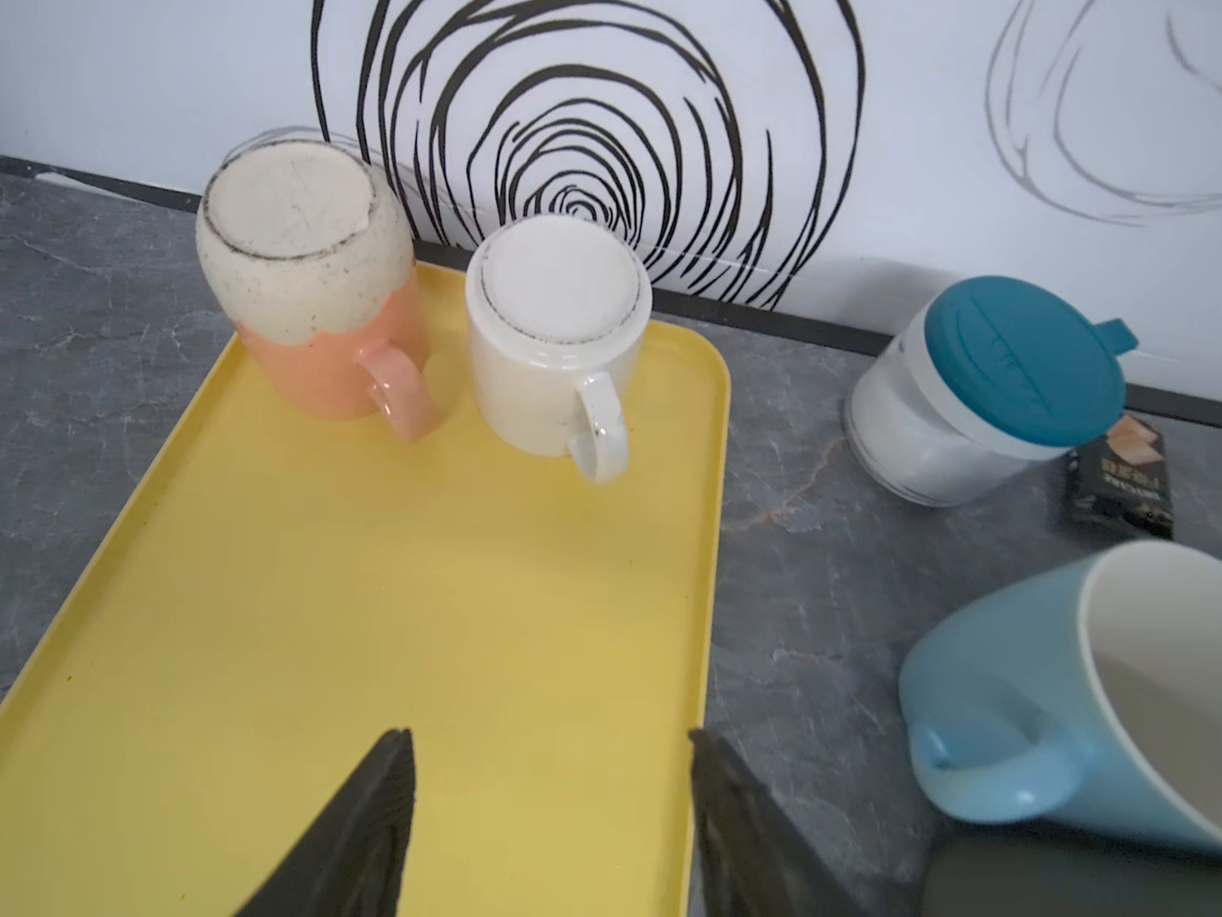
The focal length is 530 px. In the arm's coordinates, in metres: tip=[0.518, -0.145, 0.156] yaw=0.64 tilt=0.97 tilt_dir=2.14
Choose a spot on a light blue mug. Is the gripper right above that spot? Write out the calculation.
Light blue mug: at (1083, 707)
Where the gripper would land: (510, 760)
Offset right in the picture ≈ 0.159 m
Offset up in the picture ≈ 0.010 m
Picture right, in the arm's axes = (cos(yaw), sin(yaw)) = (cos(0.64), sin(0.64)) = (0.802, 0.597)
Picture up, in the arm's axes = (-sin(yaw), cos(yaw)) = (-0.597, 0.802)
Move = offset right × picture right + offset up × picture up = 0.159 × (0.802, 0.597) + 0.010 × (-0.597, 0.802) = (0.122, 0.103) m
New position = tip + move = (0.518, -0.145) + (0.122, 0.103) = (0.640, -0.042) m
Length of the move = √(0.122² + 0.103²) = 0.160 m
Lined up (within 0.02 m)? 0.160 ≥ 0.02, so no
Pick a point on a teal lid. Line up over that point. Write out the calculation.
Teal lid: at (984, 392)
Where the gripper would land: (510, 760)
Offset right in the picture ≈ 0.195 m
Offset up in the picture ≈ 0.126 m
Picture right, in the arm's axes = (cos(yaw), sin(yaw)) = (cos(0.64), sin(0.64)) = (0.802, 0.597)
Picture up, in the arm's axes = (-sin(yaw), cos(yaw)) = (-0.597, 0.802)
Move = offset right × picture right + offset up × picture up = 0.195 × (0.802, 0.597) + 0.126 × (-0.597, 0.802) = (0.081, 0.217) m
New position = tip + move = (0.518, -0.145) + (0.081, 0.217) = (0.599, 0.072) m
Length of the move = √(0.081² + 0.217²) = 0.232 m
Lined up before the move (within 0.02 m)? 0.232 ≥ 0.02, so no
